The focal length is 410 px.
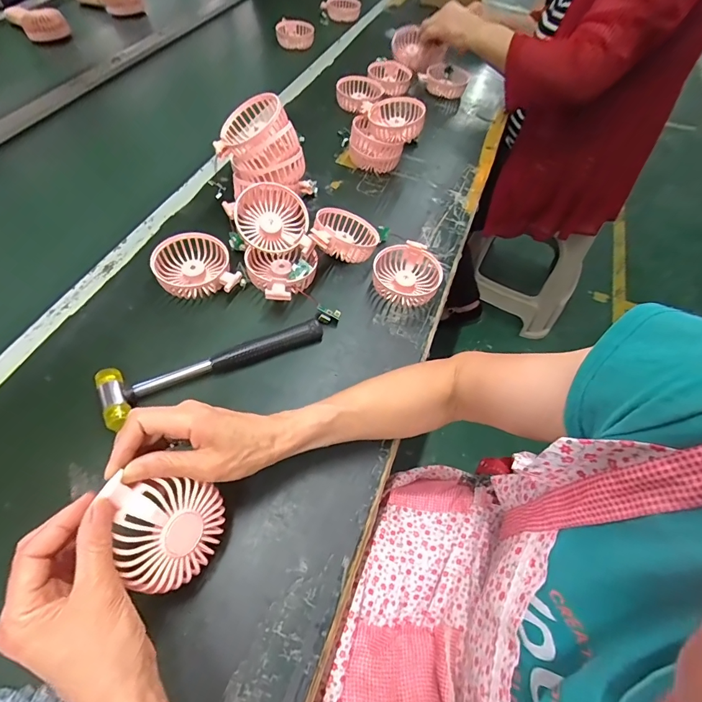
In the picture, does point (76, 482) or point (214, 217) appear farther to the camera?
point (214, 217)

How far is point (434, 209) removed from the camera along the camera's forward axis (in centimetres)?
64.1

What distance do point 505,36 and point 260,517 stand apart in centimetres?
98.3

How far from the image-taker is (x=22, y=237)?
3.468ft

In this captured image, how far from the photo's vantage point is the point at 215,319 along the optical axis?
49.0 cm

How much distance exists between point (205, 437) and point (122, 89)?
1.116m

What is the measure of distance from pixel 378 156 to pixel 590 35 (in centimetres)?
52.8

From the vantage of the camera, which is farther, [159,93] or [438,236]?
[159,93]

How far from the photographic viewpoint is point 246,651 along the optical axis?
1.045 ft

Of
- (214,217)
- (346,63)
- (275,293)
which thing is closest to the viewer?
(275,293)

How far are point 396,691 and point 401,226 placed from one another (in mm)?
560

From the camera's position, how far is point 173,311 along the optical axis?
0.485 metres

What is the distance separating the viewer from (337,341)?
0.490 m

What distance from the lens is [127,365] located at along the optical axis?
44.2 centimetres

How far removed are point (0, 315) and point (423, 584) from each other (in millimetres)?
1264

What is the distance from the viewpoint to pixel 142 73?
1.055m

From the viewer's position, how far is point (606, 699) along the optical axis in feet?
0.669

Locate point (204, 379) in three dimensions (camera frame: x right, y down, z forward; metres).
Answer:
(-0.157, 0.031, 0.432)

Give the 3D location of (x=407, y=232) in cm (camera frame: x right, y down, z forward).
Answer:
(8.6, -18.1, 61.8)

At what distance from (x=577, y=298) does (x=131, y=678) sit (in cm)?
160.2

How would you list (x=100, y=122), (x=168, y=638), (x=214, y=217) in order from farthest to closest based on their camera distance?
(x=100, y=122), (x=214, y=217), (x=168, y=638)

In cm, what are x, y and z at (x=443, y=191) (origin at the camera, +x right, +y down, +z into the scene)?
(15.3, -26.5, 67.5)

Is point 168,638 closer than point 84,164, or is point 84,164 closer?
point 168,638
